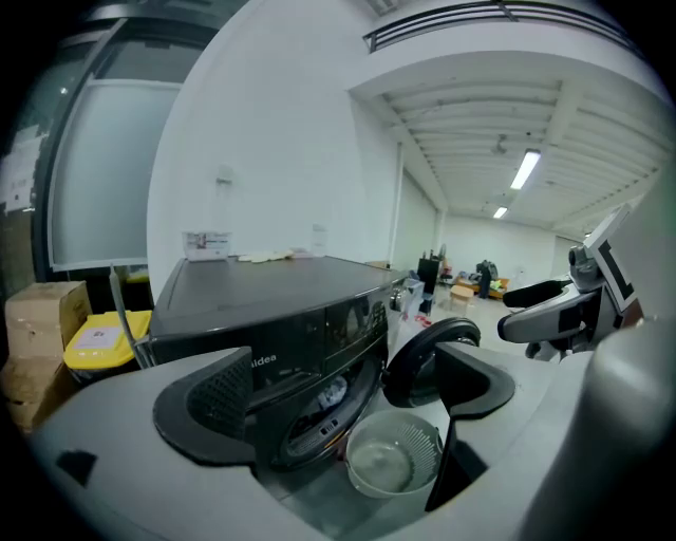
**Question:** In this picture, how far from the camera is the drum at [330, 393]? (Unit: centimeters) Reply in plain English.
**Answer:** The camera is separated from the drum at [330, 393] by 55.4 centimeters.

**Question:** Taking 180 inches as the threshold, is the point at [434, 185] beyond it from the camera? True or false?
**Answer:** false

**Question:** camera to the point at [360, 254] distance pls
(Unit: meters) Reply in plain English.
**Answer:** The point at [360, 254] sits 1.687 meters from the camera.

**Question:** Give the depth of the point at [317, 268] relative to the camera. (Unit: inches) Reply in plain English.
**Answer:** Looking through the camera, the point at [317, 268] is about 18.2 inches away.

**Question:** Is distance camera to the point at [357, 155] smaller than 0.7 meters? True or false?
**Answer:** false

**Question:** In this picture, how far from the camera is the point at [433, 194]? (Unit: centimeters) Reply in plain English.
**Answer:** Looking through the camera, the point at [433, 194] is about 361.0 centimeters away.

